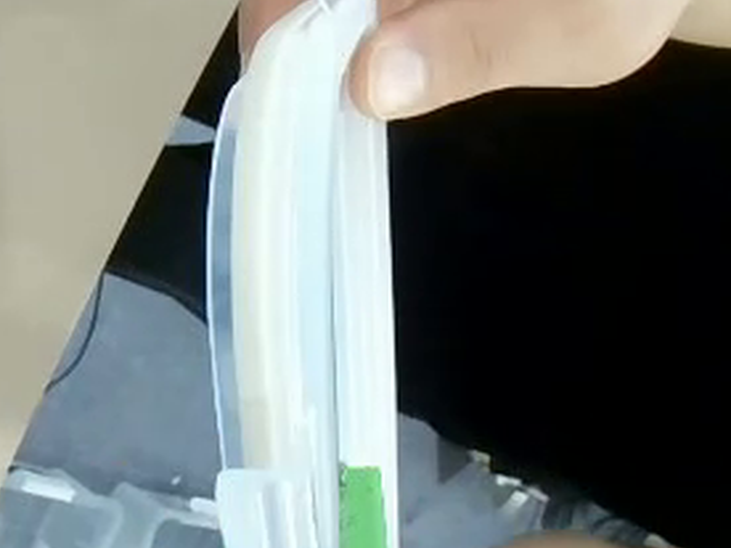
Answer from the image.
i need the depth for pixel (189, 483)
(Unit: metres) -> about 1.940 metres
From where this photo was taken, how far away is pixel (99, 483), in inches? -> about 69.6 inches
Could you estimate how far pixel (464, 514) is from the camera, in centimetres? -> about 270.2 centimetres
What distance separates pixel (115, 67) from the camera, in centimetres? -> about 54.4 centimetres
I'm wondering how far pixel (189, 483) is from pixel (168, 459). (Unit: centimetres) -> about 8.8 centimetres
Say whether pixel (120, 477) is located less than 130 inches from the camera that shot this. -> yes
